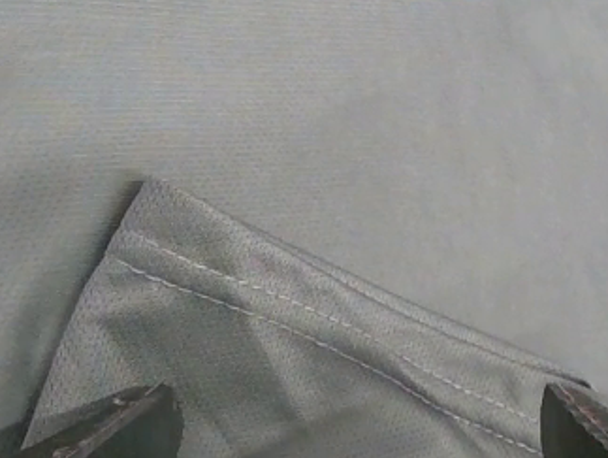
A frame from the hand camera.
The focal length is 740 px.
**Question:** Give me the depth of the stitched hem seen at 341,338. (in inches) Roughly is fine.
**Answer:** 7 inches

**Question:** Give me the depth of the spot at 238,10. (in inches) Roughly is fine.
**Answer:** 7 inches

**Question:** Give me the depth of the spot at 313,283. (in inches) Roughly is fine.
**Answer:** 7 inches

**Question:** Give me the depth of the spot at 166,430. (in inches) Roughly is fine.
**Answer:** 6 inches

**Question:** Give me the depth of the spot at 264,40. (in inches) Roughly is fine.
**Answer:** 7 inches

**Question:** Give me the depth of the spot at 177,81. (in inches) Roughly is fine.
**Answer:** 6 inches

